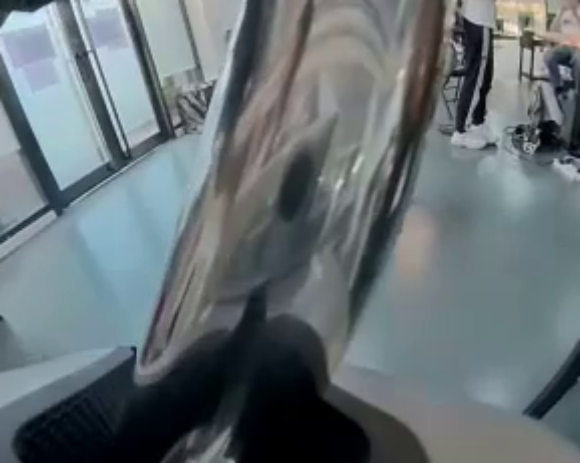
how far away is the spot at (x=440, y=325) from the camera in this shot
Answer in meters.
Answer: Roughly 1.062 m.
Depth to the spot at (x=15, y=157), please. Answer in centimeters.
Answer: Estimated at 157.2 cm.
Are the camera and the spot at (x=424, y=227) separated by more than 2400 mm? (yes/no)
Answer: No.
